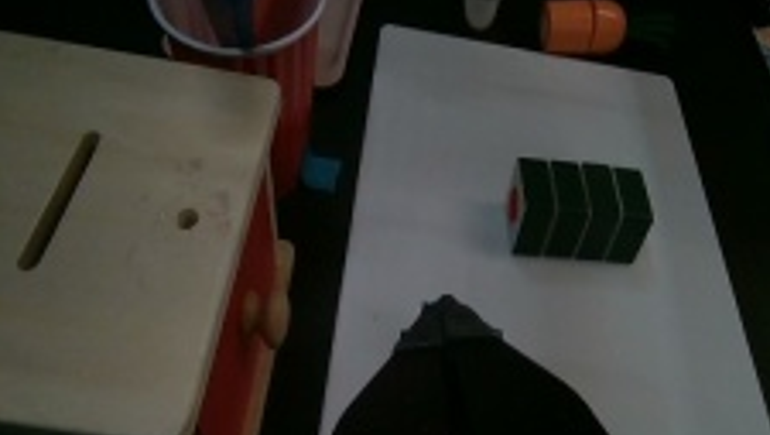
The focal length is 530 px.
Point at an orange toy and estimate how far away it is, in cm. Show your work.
Location: (590, 25)
Edge pixels: (542, 27), (624, 27)
Size in pixels = 624 − 542 = 82 px
True size ≈ 7.9 cm
Distance = focal length × true size / size in pixels = 530 × 7.9 / 82 = 51.1 cm
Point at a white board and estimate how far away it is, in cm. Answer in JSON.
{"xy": [470, 111], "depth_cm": 44.7}
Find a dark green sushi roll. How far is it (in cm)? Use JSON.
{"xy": [580, 207], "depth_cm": 34.5}
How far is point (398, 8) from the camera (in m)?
0.516
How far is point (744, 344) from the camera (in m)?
0.356
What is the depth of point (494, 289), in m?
0.356
